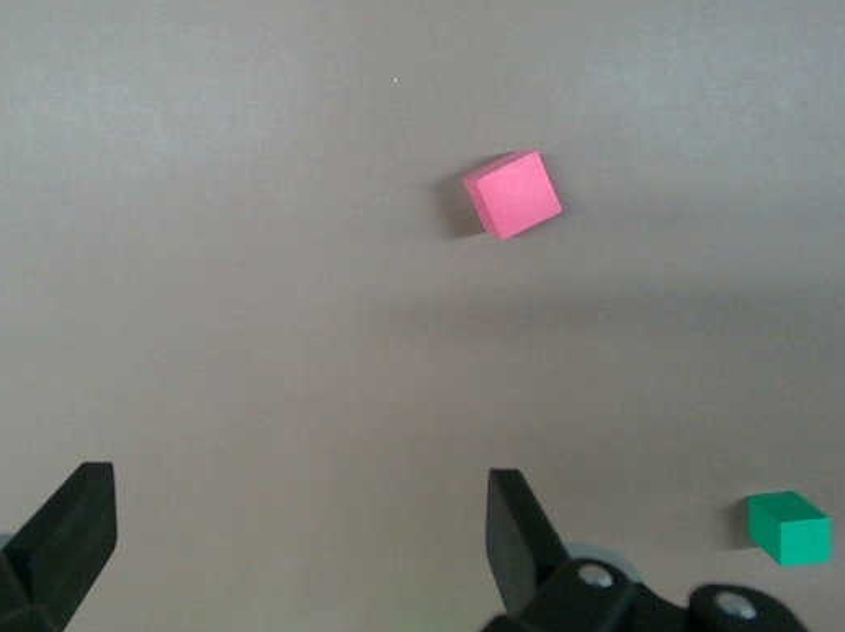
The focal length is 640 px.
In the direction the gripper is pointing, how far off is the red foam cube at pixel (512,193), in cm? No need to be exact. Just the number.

40

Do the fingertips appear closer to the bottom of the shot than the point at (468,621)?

no

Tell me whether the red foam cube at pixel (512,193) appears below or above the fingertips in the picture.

above

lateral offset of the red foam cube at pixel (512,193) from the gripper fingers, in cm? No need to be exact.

16 right

